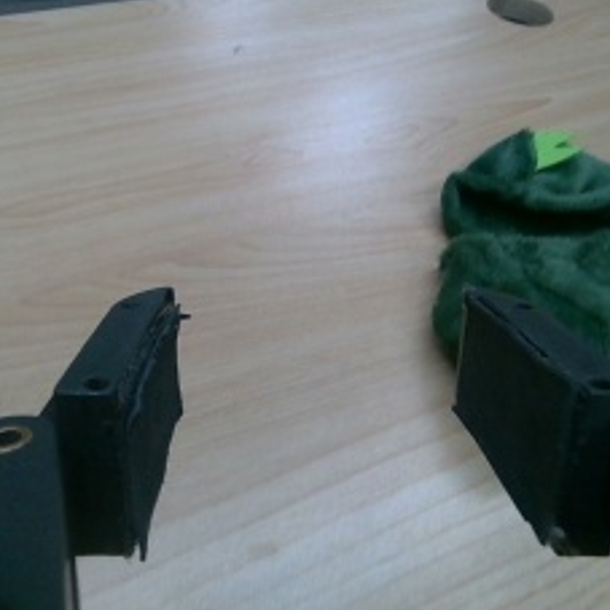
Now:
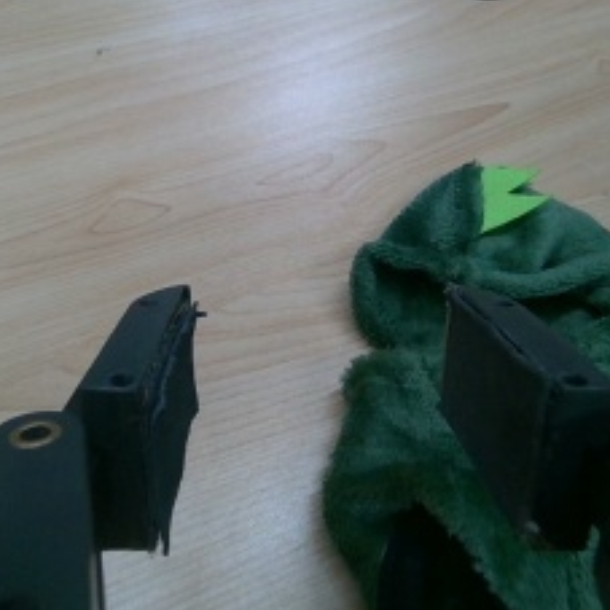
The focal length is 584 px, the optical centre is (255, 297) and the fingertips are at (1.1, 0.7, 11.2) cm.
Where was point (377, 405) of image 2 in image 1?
[468, 265]
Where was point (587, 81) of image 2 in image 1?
out of view
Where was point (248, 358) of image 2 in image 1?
[365, 247]
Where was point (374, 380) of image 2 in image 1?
[466, 250]
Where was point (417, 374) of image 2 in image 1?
[496, 247]
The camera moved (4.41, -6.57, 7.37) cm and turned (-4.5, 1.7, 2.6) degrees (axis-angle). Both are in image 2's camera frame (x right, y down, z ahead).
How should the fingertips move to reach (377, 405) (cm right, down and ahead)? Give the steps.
Same point in image 1: (468, 265)
Lens distortion: small
Without the rotation = (468, 265) rotated by (4.5, -1.7, -2.6) degrees = (447, 210)
Shift in y = 210 - 405 = -195 px
Pixels from centre = 210 - 297 = -87 px
Depth = (focal length * move down - pixels from centre * move ahead) / shift = (584 * (-6.57) - (-87) * 7.37) / (-195) = (-3836.88 - (-641.19)) / (-195) = -3195.69 / (-195) = 16.4 cm
Right of the camera = (x - centre x) * depth / focal length = (377 - 255) * 16.4 / 584 = 3.4 cm
Down from the camera = (y - centre y) * depth / focal length = (405 - 297) * 16.4 / 584 = 3.0 cm
From the fingertips = (right, down, depth) - fingertips = (3.4, 3.0, 16.4) - (1.1, 0.7, 11.2) = (2.3, 2.3, 5.2) cm
If I closed now, would that point be between the fingertips? no
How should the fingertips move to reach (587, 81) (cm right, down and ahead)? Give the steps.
Same point in image 1: out of view, so can't triangulate
Depth by eye ~ 29.0 cm
Right of the camera ~ 16.7 cm
Down from the camera ~ -10.8 cm
From the fingertips = (right, down, depth) - fingertips = (16.7, -10.8, 29.0) - (1.1, 0.7, 11.2) = (15.6, -11.5, 17.8) cm
If I closed now, would that point be between the fingertips? no
